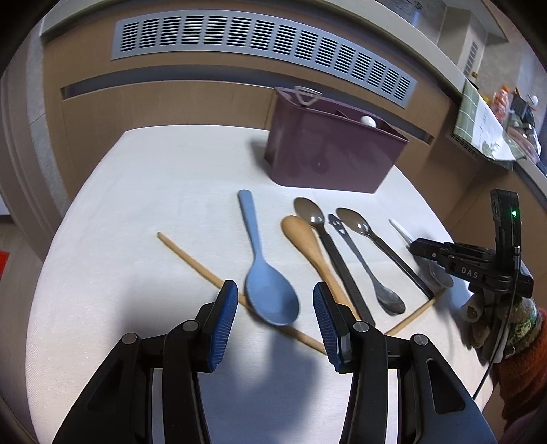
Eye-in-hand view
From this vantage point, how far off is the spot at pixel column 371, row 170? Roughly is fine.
Approximately 11 inches
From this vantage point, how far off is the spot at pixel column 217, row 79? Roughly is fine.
Approximately 11 inches
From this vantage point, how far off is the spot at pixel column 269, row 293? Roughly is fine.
Approximately 6 inches
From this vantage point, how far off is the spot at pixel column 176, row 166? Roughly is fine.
Approximately 10 inches
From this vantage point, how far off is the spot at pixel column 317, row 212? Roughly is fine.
Approximately 9 inches
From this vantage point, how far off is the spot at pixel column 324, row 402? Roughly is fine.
Approximately 4 inches
